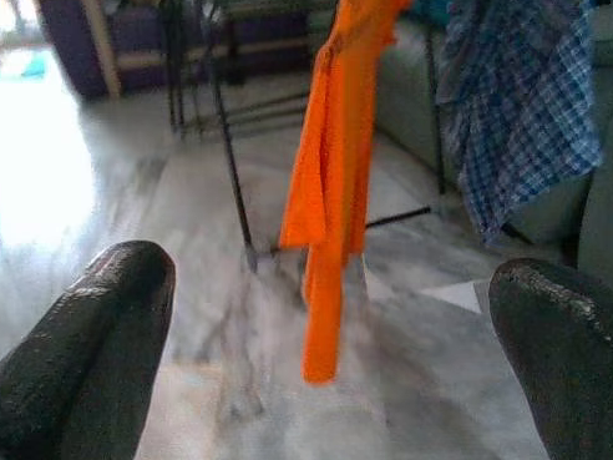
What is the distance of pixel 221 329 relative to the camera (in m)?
0.998

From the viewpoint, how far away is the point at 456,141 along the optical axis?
2.610 feet

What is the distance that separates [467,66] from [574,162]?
22.1 cm

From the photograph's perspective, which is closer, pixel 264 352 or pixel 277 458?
pixel 277 458

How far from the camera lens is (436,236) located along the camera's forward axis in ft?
4.043

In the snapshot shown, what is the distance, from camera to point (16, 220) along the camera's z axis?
130.2 cm

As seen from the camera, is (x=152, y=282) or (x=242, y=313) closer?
(x=152, y=282)

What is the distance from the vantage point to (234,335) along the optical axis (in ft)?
3.234

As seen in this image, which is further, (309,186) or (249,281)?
(249,281)

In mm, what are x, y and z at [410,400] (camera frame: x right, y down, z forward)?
(181, 297, 869)

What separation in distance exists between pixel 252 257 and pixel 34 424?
42.72 inches

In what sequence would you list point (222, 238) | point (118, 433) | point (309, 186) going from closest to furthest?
point (118, 433)
point (309, 186)
point (222, 238)

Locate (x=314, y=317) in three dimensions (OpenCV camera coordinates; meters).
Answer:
(0.011, 0.116, 0.672)

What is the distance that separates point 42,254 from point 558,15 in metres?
1.139

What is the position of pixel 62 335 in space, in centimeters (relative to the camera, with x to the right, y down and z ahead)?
(-3.2, 1.4, 6.6)

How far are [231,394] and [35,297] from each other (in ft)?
1.672

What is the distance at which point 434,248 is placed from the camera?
1203 mm

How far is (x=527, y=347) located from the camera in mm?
87

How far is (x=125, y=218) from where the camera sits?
1298 millimetres

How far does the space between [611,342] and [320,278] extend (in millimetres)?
571

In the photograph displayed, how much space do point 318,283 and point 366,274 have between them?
0.500 meters

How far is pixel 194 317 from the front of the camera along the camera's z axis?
1025 mm

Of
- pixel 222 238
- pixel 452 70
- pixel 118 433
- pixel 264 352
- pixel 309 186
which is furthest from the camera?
pixel 222 238
